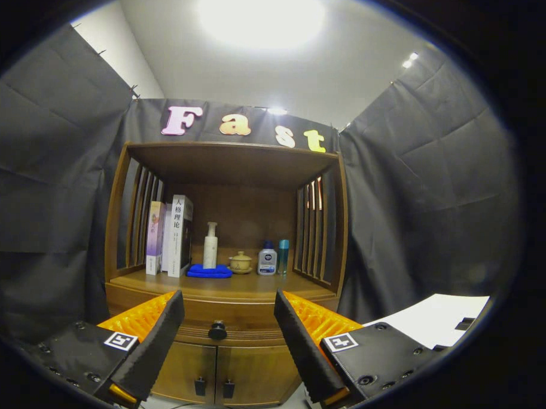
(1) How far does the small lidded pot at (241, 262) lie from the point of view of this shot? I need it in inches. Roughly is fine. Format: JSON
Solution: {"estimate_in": 24}
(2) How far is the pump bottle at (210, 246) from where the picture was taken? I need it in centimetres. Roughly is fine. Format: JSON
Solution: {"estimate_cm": 59}
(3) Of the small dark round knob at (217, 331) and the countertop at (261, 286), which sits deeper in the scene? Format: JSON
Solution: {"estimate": "countertop"}
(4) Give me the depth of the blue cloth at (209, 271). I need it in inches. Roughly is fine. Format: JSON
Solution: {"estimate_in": 21}
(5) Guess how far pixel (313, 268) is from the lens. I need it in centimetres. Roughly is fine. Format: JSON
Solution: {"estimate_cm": 55}
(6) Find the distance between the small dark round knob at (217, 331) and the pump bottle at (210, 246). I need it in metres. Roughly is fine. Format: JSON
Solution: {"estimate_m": 0.35}
